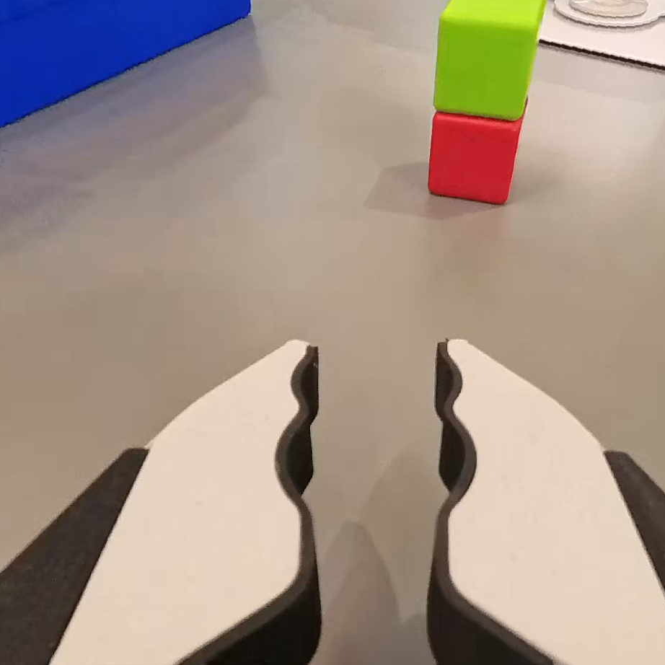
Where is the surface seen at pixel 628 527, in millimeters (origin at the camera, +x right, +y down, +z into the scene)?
(41, 27, 74)

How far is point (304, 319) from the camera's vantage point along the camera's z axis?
0.247 metres

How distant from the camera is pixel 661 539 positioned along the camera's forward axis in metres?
0.072

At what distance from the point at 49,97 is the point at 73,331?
0.221 m

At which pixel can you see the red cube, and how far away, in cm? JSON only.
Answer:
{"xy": [474, 157], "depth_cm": 29.0}

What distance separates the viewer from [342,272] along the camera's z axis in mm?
269

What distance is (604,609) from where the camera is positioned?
2.49 inches

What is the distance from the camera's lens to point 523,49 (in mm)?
255

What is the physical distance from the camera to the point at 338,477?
19.0 cm

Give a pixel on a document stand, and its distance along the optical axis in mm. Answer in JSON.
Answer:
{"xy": [647, 28], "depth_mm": 465}

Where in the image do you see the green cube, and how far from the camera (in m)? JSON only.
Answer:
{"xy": [488, 52], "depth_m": 0.260}

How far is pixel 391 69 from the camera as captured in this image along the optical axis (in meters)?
0.432

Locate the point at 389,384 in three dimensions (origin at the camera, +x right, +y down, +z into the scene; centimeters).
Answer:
(2.3, 2.1, 21.9)

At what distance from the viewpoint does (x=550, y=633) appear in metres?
0.061

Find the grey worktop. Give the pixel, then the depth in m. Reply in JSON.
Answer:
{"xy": [63, 298], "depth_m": 0.266}
